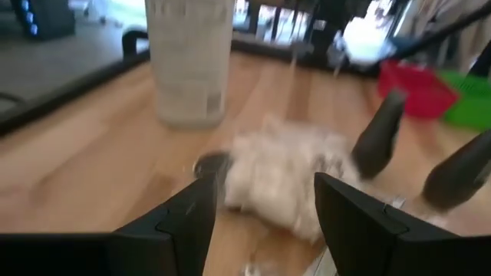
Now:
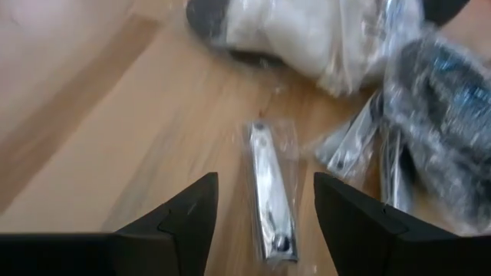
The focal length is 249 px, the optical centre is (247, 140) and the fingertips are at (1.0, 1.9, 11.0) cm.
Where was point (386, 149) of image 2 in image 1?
out of view
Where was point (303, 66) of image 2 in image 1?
[279, 222]
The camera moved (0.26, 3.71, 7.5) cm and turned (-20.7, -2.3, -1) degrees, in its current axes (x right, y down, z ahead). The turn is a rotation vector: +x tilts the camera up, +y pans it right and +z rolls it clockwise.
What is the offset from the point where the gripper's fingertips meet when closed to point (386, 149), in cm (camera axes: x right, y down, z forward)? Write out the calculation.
Same point in image 1: out of view, so can't triangulate
Estimated depth ≈ 14.7 cm
Right of the camera = (x - centre x) * depth / focal length = (386 - 247) * 14.7 / 249 = 8.2 cm
Down from the camera = (y - centre y) * depth / focal length = (149 - 140) * 14.7 / 249 = 0.5 cm
From the fingertips = (right, down, depth) - fingertips = (8.2, 0.5, 14.7) - (1.0, 1.9, 11.0) = (7.2, -1.4, 3.7) cm
If I closed now, would that point be between the fingertips? no
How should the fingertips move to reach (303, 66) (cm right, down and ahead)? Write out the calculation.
Same point in image 1: (279, 222)
Lens distortion: small
Corrected for the turn = (279, 222) rotated by (20.7, 2.3, 1) degrees = (287, 130)
Shift in y = 130 - 66 = 64 px
Pixels from centre = 130 - 140 = -10 px
Depth = (focal length * move down - pixels from centre * move ahead) / shift = (249 * 3.71 - (-10) * 7.5) / 64 = (923.79 - (-75)) / 64 = 998.79 / 64 = 15.6 cm
Right of the camera = (x - centre x) * depth / focal length = (303 - 247) * 15.6 / 249 = 3.5 cm
Down from the camera = (y - centre y) * depth / focal length = (66 - 140) * 15.6 / 249 = -4.6 cm
From the fingertips = (right, down, depth) - fingertips = (3.5, -4.6, 15.6) - (1.0, 1.9, 11.0) = (2.5, -6.5, 4.6) cm
If I closed now, would that point be between the fingertips? no
